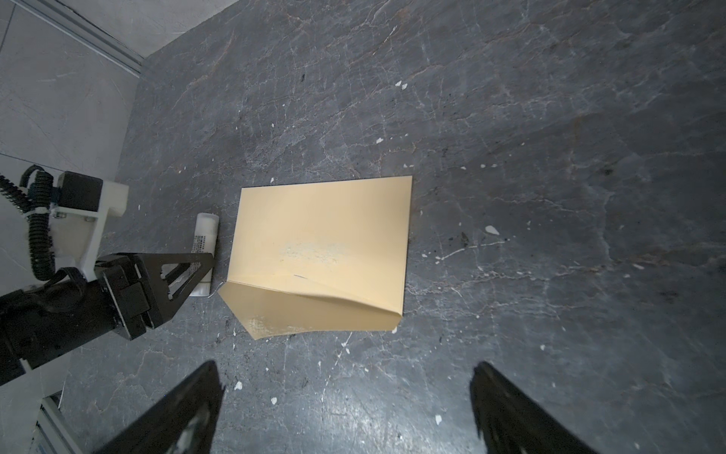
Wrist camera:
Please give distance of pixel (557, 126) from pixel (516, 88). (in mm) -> about 41 millimeters
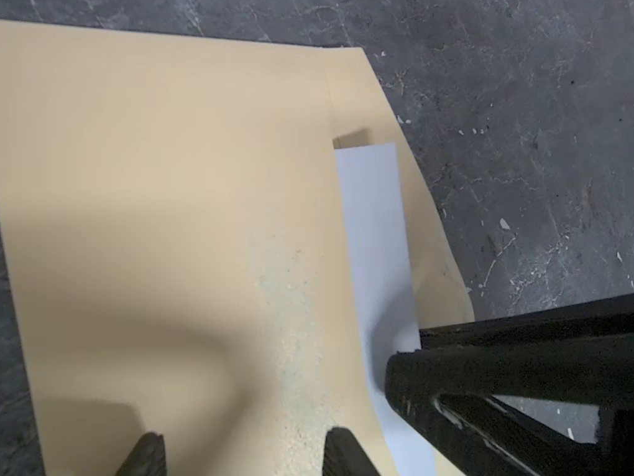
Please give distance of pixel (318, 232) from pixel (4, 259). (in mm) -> about 89 millimeters
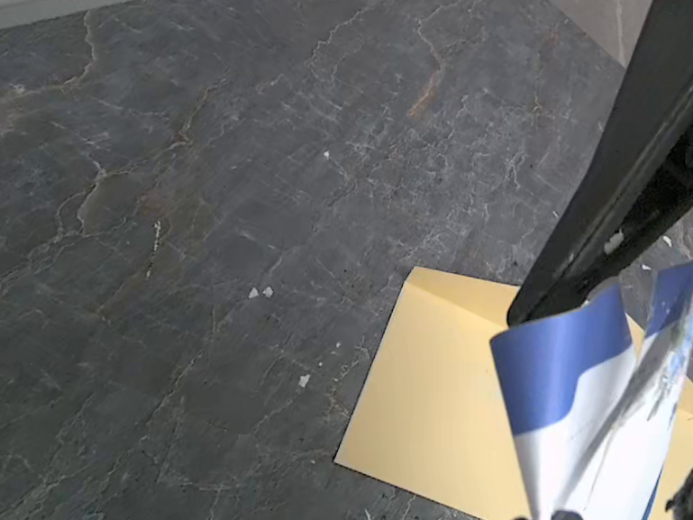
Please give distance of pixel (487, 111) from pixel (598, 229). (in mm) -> about 411 millimeters
